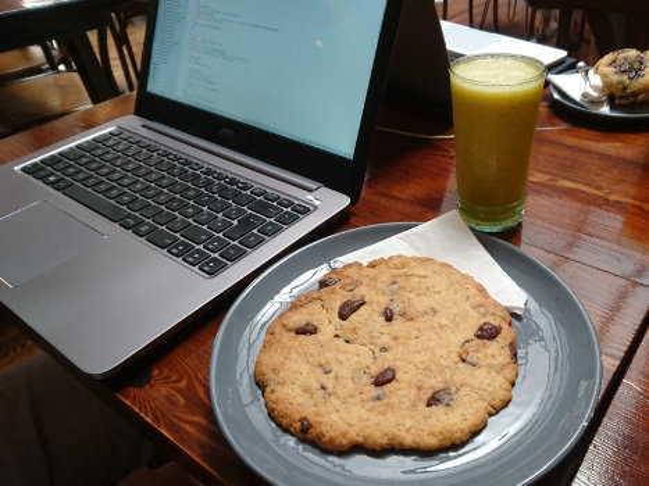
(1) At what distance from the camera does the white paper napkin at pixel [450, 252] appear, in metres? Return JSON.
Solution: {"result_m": 0.642}
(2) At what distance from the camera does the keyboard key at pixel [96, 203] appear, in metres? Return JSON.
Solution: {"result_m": 0.757}
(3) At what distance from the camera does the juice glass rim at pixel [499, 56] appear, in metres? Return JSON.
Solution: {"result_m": 0.690}
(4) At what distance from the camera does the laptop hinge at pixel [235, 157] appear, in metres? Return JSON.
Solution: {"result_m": 0.791}
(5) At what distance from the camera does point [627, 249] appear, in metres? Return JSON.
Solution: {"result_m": 0.659}
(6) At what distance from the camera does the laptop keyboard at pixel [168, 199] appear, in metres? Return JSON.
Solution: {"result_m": 0.750}
